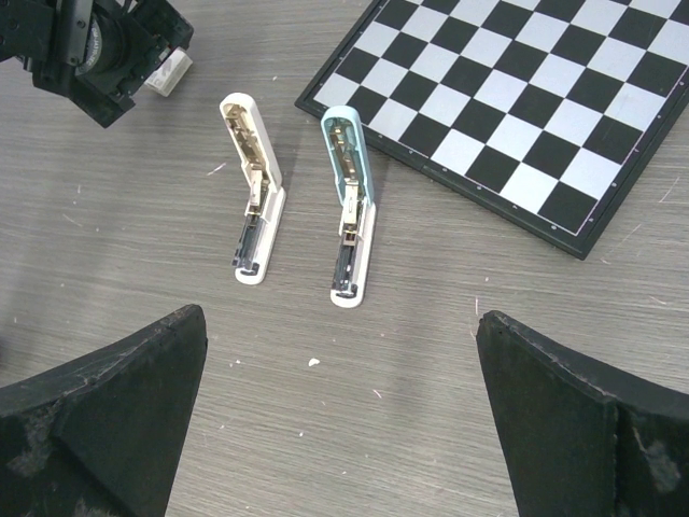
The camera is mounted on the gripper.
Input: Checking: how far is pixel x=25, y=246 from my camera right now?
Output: It's roughly 55.9 cm from the lens.
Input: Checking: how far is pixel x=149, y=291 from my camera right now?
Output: It's roughly 49.3 cm from the lens.
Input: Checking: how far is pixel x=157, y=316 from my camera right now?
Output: It's roughly 48.1 cm from the lens.
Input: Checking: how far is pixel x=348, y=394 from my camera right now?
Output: It's roughly 40.6 cm from the lens.
